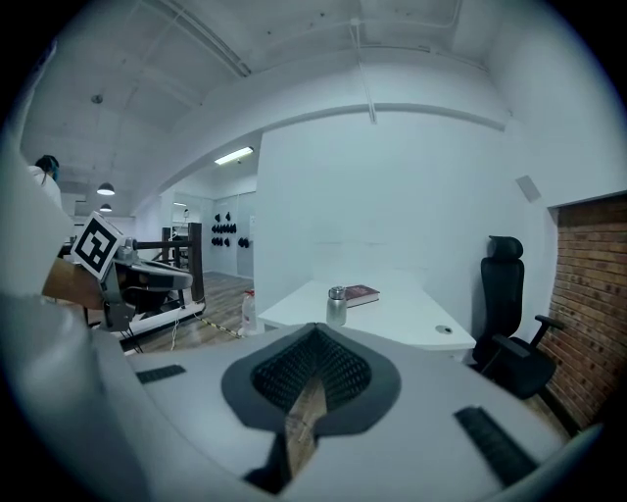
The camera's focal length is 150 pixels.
Q1. How far into the scene is the spot at pixel column 183, row 233, counting from the camera?
A1. 333 cm.

Q2. need distance the spot at pixel column 301, row 146 to the spot at pixel column 232, row 273
A2. 406 cm.

Q3. Check whether the distance from the camera to the spot at pixel column 342, row 261 exceeds 200 cm.
A3. Nope.

Q4. the depth at the spot at pixel column 205, row 240?
A4. 406 cm.

Q5. Answer this for the image: the spot at pixel column 234, row 285 closer to the camera than the spot at pixel column 301, row 146?
A5. Nope.

Q6. Tell me the distance from the viewpoint to the spot at pixel column 212, row 186.
A6. 397 cm.

Q7. Quick one: depth of the spot at pixel column 232, row 273?
A7. 403 cm.

